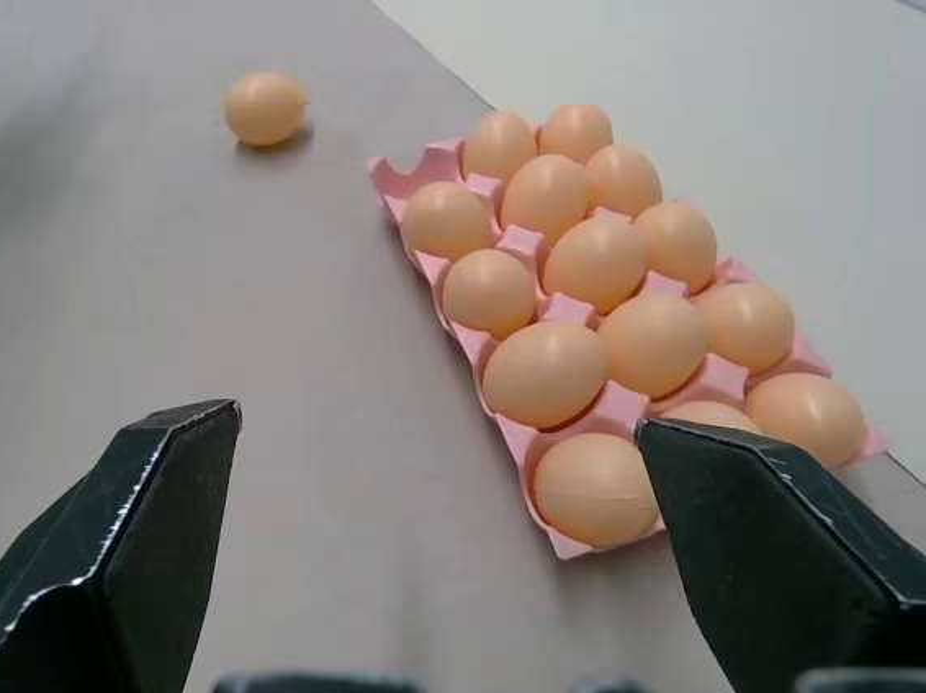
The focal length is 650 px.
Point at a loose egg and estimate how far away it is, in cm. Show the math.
Pixel: (265, 108)
Endpoints: (224, 110), (306, 110)
Size in pixels = 306 - 224 = 82 px
Physical size ≈ 4.6 cm
Distance from the camera = focal length · physical size / size in pixels = 650 · 4.6 / 82 = 36.5 cm
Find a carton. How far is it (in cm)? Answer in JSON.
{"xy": [529, 438], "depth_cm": 23.3}
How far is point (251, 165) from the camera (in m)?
0.384
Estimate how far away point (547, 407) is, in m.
0.234
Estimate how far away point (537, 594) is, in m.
0.227
